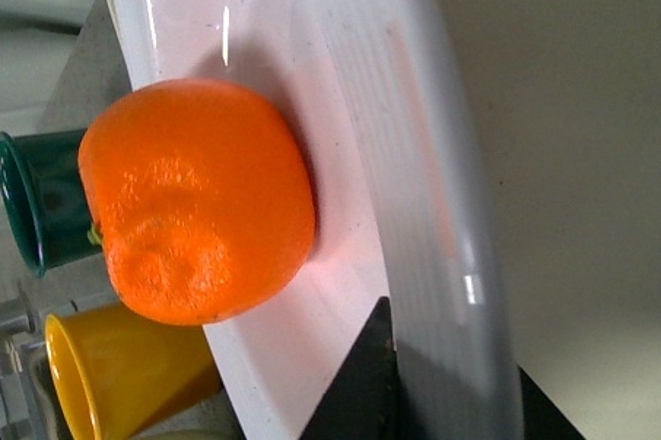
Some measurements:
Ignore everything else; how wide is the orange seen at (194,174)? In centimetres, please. About 5.5 cm, judging by the image.
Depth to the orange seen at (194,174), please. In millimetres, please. 135 mm or so.
